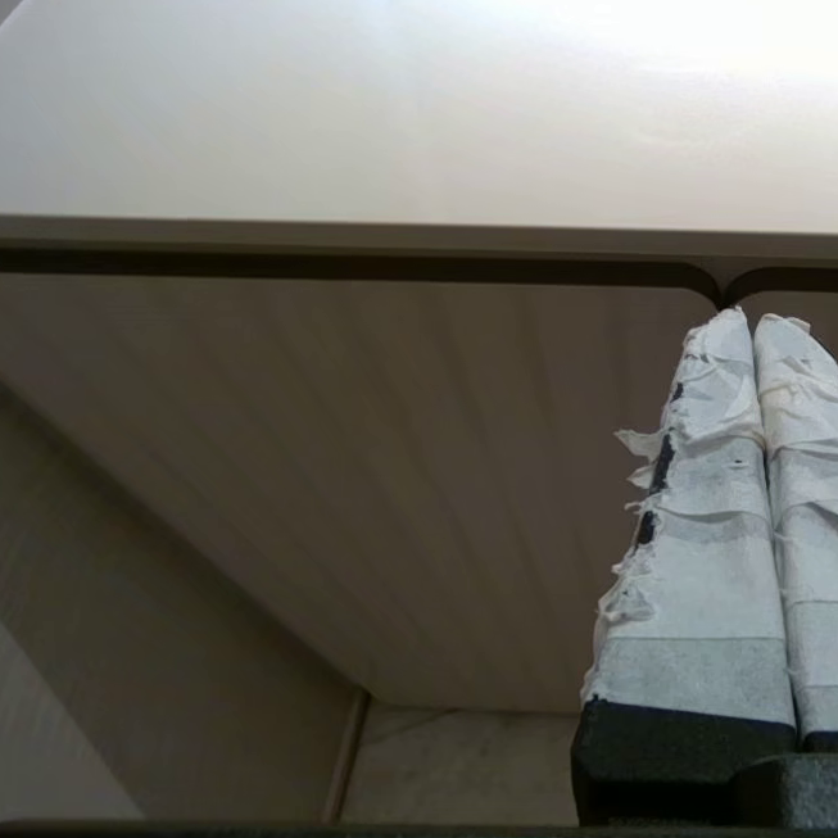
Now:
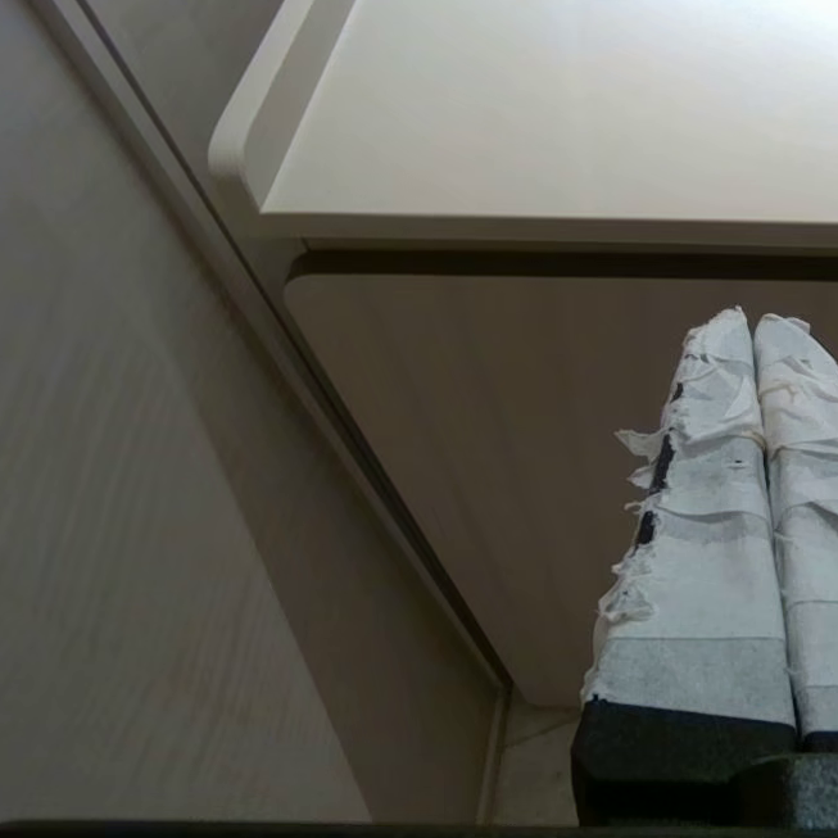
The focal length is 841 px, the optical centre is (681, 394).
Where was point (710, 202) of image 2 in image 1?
[290, 202]
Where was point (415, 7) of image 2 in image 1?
[75, 8]
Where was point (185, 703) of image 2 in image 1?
out of view
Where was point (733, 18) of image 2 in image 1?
[386, 20]
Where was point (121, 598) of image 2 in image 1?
out of view
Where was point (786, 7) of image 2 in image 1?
[443, 9]
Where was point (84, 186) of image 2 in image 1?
out of view
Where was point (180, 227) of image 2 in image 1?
out of view
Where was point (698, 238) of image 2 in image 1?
[282, 238]
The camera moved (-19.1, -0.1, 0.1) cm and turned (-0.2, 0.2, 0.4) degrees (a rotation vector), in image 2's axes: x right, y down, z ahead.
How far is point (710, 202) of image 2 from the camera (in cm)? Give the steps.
Match in image 1: (290, 202)
Lens distortion: small
With the camera's turn undone = (290, 202) rotated by (0.2, -0.2, -0.4) degrees = (285, 201)
Parallax in x = 285 - 710 = -425 px
Pixels from centre = 285 - 681 = -396 px
Depth = (focal length * move right - pixels from centre * move ahead) / parallax = (841 * (-19.1) - (-396) * 0.1) / (-425) = (-16063.1 - (-39.6)) / (-425) = -16023.5 / (-425) = 37.7 cm
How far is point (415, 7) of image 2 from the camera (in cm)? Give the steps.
Match in image 1: (75, 8)
Lens distortion: small
With the camera's turn undone = (75, 8) rotated by (0.2, -0.2, -0.4) degrees = (67, 8)
Parallax in x = 67 - 415 = -348 px
Pixels from centre = 67 - 681 = -614 px
Depth = (focal length * move right - pixels from centre * move ahead) / parallax = (841 * (-19.1) - (-614) * 0.1) / (-348) = (-16063.1 - (-61.4)) / (-348) = -16001.7 / (-348) = 46.0 cm
